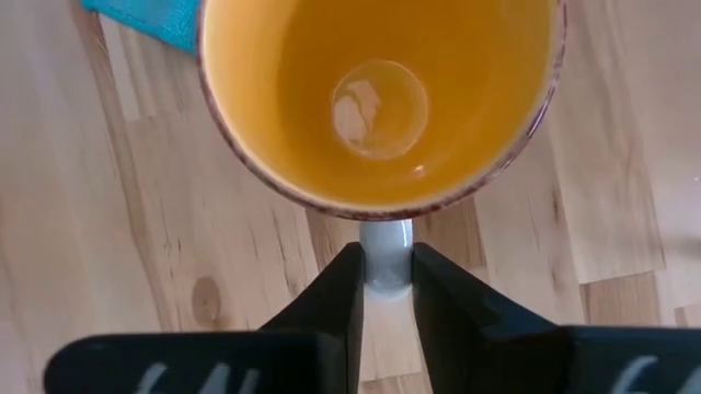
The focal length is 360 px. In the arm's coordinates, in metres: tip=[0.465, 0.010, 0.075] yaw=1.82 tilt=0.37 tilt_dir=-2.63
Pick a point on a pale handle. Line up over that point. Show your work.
Pale handle: at (386, 254)
Spot straight below the gripper: (392, 257)
Offset right in the picture: about -0.001 m
Offset up in the picture: about 0.002 m
Picture right, in the arm's axes = (cos(yaw), sin(yaw)) = (cos(1.82), sin(1.82)) = (-0.247, 0.969)
Picture up, in the arm's axes = (-sin(yaw), cos(yaw)) = (-0.969, -0.247)
Move = offset right * picture right + offset up * picture up = -0.001 * (-0.247, 0.969) + 0.002 * (-0.969, -0.247) = (-0.002, -0.001) m
Goal = tip + move = (0.465, 0.010) + (-0.002, -0.001) = (0.463, 0.009) m
Distance to move = sqrt((-0.002)^2 + (-0.001)^2) = 0.002 m
Already lined up (within 0.02 m)? 0.002 < 0.02, so yes
